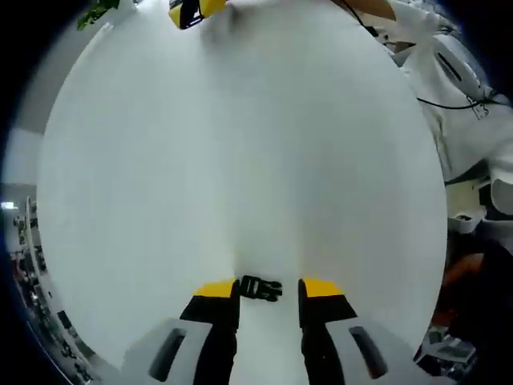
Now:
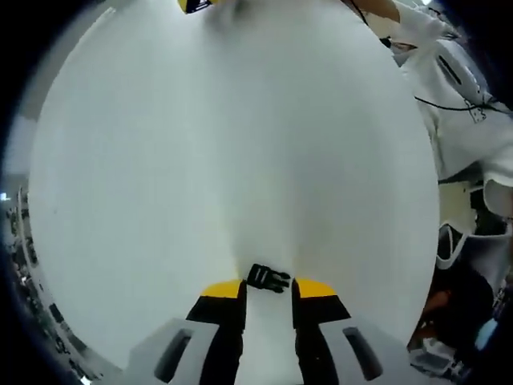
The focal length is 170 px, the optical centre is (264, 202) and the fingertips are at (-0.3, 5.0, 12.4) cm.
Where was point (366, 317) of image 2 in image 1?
[373, 315]
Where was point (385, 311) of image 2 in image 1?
[393, 308]
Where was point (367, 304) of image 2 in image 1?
[376, 302]
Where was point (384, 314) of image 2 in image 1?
[392, 311]
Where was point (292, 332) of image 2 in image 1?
[299, 331]
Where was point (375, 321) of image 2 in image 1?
[383, 317]
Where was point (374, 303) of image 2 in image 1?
[382, 300]
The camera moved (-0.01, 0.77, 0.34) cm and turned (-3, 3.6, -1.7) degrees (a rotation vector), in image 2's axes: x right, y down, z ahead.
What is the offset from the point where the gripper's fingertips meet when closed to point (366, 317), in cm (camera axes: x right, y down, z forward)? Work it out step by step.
Same point in image 1: (373, 315)
Lens distortion: too large to triangulate
Estimated depth ≈ 13.3 cm
Right of the camera ≈ 11.6 cm
Down from the camera ≈ 13.0 cm
Offset = (right, down, depth) − fingertips = (11.6, 13.0, 13.3) − (-0.3, 5.0, 12.4) = (11.9, 8.0, 0.9) cm
Between the fingers? no
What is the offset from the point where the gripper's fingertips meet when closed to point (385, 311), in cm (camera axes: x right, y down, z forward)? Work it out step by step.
Same point in image 1: (393, 308)
Lens distortion: too large to triangulate
Estimated depth ≈ 13.4 cm
Right of the camera ≈ 14.7 cm
Down from the camera ≈ 13.3 cm
Offset = (right, down, depth) − fingertips = (14.7, 13.3, 13.4) − (-0.3, 5.0, 12.4) = (15.0, 8.3, 1.0) cm
Between the fingers? no
